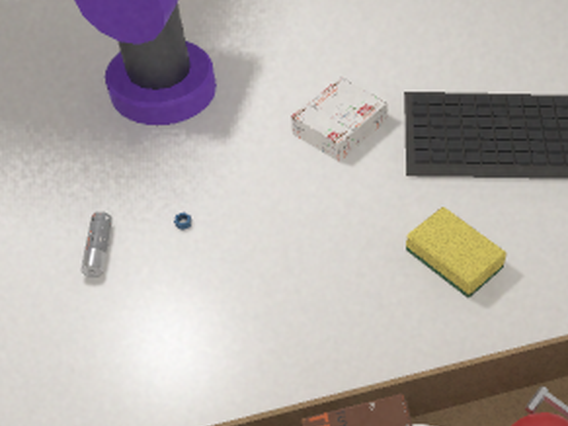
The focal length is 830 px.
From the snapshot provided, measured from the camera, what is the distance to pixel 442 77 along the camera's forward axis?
1034 millimetres

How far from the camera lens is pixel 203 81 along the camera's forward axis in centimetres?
99.8

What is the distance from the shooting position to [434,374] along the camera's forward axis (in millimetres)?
678

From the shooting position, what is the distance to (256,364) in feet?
2.572

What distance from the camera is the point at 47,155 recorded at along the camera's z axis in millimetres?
982

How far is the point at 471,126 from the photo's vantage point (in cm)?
95.1

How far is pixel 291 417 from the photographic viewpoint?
675 millimetres

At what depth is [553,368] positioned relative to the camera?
725 millimetres

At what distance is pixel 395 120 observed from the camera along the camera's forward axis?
0.989 m
